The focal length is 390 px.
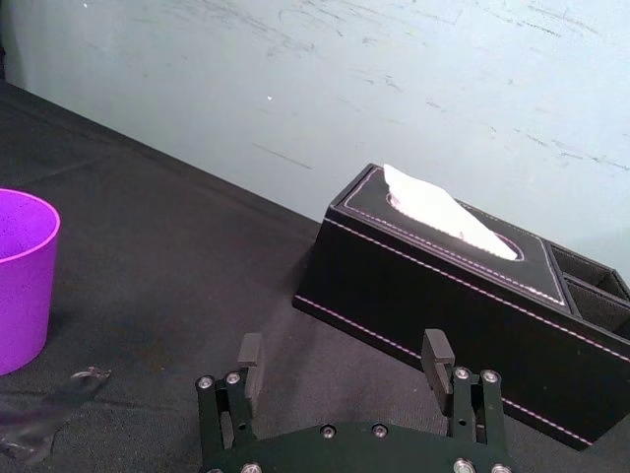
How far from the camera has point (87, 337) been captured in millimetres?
233

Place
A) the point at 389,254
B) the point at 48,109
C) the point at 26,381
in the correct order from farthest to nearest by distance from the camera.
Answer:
the point at 48,109
the point at 389,254
the point at 26,381

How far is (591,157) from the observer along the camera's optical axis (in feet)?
1.78

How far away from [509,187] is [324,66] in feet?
1.14

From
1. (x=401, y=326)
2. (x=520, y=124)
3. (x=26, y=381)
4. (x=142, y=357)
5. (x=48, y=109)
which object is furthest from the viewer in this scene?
(x=520, y=124)

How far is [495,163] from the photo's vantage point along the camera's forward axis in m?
0.59

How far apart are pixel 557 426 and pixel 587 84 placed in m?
0.45

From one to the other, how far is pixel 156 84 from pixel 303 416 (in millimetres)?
710

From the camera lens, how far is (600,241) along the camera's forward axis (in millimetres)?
587

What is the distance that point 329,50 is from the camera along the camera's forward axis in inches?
23.71

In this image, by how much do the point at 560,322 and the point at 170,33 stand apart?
2.417ft

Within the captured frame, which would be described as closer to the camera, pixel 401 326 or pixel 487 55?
pixel 401 326

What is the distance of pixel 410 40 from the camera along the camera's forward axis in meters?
0.56

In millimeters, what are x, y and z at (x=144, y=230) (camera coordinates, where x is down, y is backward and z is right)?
(-11, -336, -152)

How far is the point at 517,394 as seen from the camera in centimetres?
27.4

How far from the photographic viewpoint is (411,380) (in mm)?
286

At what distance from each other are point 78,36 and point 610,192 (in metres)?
0.97

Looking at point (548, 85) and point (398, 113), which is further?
point (398, 113)

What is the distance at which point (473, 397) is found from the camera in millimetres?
149

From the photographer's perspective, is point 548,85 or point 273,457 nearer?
point 273,457

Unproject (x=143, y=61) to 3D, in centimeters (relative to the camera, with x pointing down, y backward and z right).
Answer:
(-34.1, -72.3, -33.0)

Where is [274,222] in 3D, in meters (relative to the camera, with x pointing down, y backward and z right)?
(-0.022, -0.413, -0.047)

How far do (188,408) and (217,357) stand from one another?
0.132 feet
